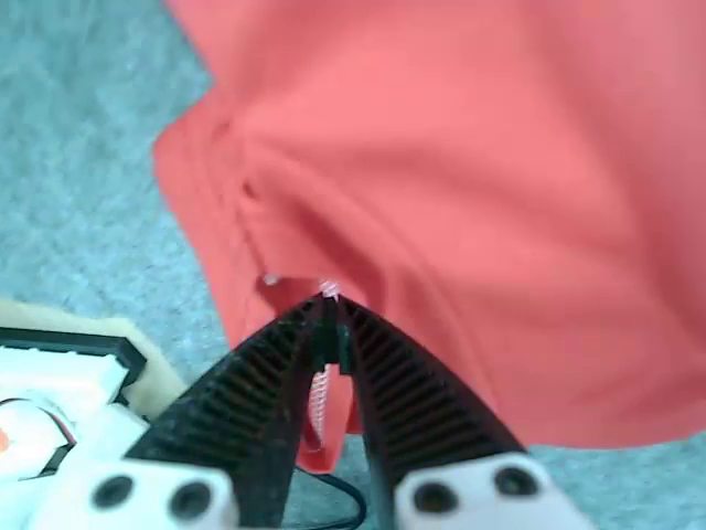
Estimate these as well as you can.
The depth of the spot at pixel (542, 168) exceeds that of the spot at pixel (183, 460) by 2.2 inches.
The z-distance from the camera to the spot at pixel (135, 370) is 7.8 inches.
The distance of the spot at pixel (372, 226) from the spot at pixel (470, 335) is about 2.0 inches.
Measured from the camera, the farther of the spot at pixel (608, 406) and the spot at pixel (600, 56) is the spot at pixel (608, 406).
The depth of the spot at pixel (470, 335) is 6.6 inches.
